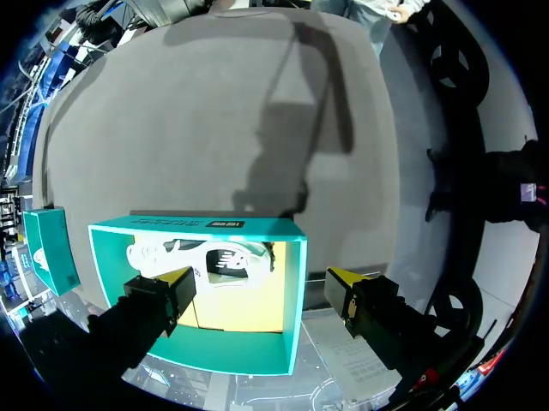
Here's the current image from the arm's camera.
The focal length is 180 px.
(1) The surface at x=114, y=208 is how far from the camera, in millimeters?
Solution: 337 mm
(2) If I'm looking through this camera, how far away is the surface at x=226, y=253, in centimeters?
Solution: 30.4 cm
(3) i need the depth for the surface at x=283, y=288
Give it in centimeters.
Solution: 35.9 cm
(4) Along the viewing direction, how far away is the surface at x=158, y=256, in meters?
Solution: 0.266 m
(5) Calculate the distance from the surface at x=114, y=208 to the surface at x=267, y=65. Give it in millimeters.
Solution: 502 mm
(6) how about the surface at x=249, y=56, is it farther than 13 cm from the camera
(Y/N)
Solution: Y
